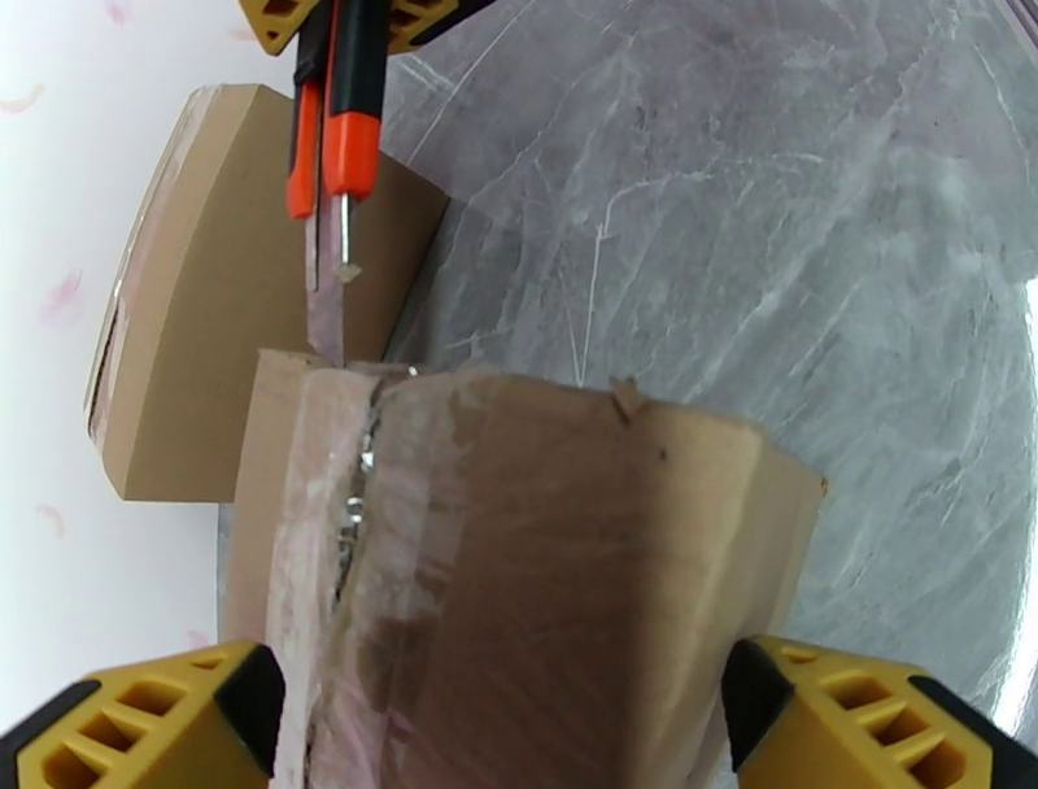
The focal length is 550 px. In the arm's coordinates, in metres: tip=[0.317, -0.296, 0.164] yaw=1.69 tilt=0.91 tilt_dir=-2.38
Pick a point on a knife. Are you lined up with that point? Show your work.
Knife: at (352, 153)
Where the gripper would land, going straight down: (733, 578)
Gap right in the picture ≈ -0.031 m
Gap up in the picture ≈ 0.109 m
Picture right, in the arm's axes = (cos(yaw), sin(yaw)) = (cos(1.69), sin(1.69)) = (-0.119, 0.993)
Picture up, in the arm's axes = (-sin(yaw), cos(yaw)) = (-0.993, -0.119)
Move = gap right × picture right + gap up × picture up = -0.031 × (-0.119, 0.993) + 0.109 × (-0.993, -0.119) = (-0.105, -0.044) m
Target = tip + move = (0.317, -0.296) + (-0.105, -0.044) = (0.212, -0.340) m
Distance to move = √((-0.105)² + (-0.044)²) = 0.114 m
Lined up (within 0.02 m)? 0.114 ≥ 0.02, so no
